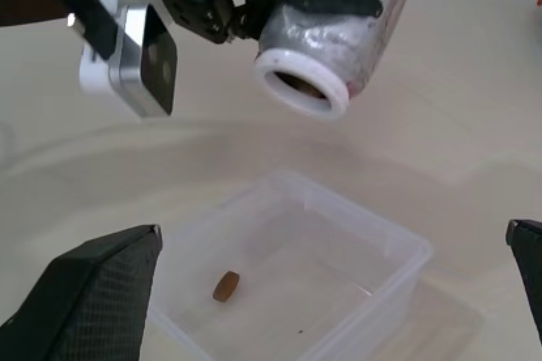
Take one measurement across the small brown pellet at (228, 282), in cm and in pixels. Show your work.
True span ~ 1.7 cm
Edges: (217, 301), (235, 272)
Span in pixels = sqrt((235 - 217)**2 + (301 - 272)**2) = 34 px
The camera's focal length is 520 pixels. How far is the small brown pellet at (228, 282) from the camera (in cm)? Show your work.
Depth = focal length * true span / span in pixels = 520 * 1.7 / 34 = 26.0 cm
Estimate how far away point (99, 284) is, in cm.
7.3
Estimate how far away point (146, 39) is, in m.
0.210
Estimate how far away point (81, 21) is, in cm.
19.4
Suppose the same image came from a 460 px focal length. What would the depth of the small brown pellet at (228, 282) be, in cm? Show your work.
Depth = focal length * true span / span in pixels = 460 * 1.7 / 34 = 23.0 cm
